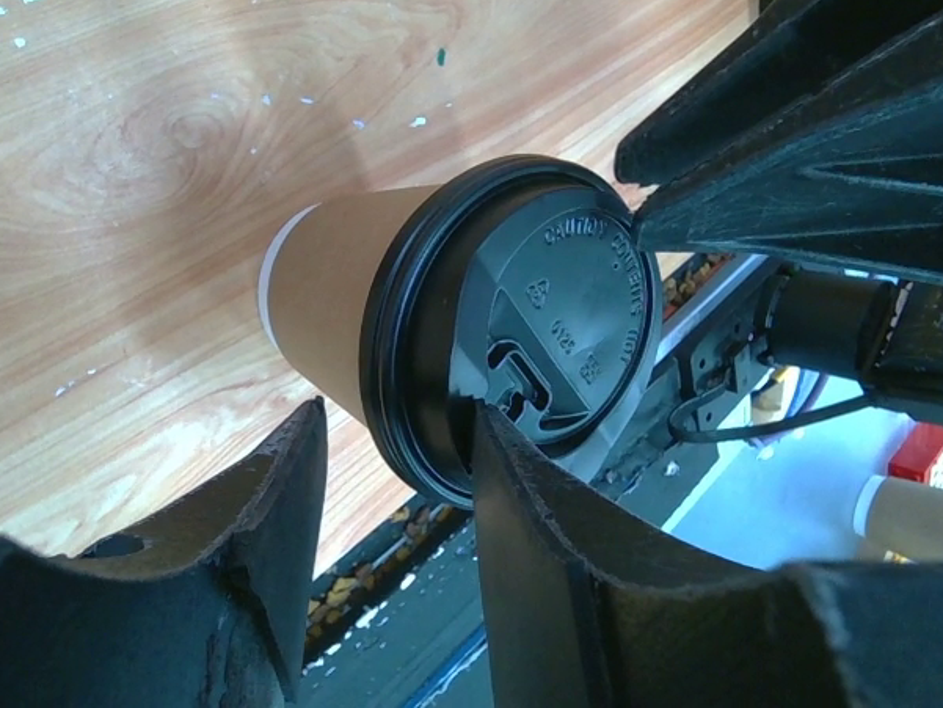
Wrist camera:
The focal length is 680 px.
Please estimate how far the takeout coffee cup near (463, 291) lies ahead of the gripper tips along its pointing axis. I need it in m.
About 0.018 m.
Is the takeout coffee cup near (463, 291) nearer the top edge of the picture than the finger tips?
Yes.
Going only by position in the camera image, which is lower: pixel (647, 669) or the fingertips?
In the camera image, pixel (647, 669) appears lower than the fingertips.
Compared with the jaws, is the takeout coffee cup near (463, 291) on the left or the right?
My answer: right.
